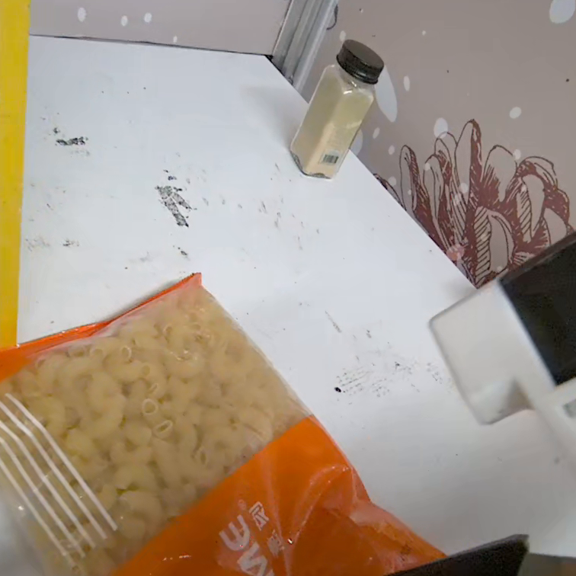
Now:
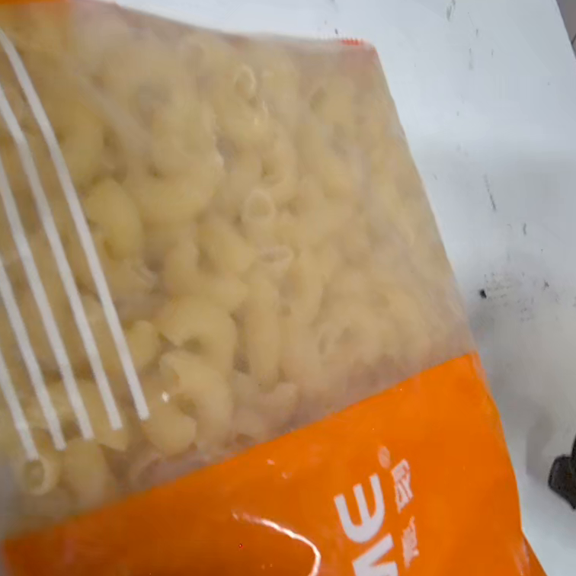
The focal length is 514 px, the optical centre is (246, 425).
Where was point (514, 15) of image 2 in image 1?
[333, 197]
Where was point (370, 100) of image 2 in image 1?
[199, 320]
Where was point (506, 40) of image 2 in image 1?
[329, 217]
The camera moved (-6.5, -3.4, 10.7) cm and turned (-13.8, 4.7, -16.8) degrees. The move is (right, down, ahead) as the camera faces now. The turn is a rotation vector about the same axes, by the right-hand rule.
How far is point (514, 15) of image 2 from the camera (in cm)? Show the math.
In image 1: (333, 197)
Lens distortion: small, but non-square pixels can throw off triangulation
Depth ≈ 36.7 cm
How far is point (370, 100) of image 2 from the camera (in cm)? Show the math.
In image 1: (199, 320)
Lens distortion: small, but non-square pixels can throw off triangulation
Depth ≈ 17.4 cm
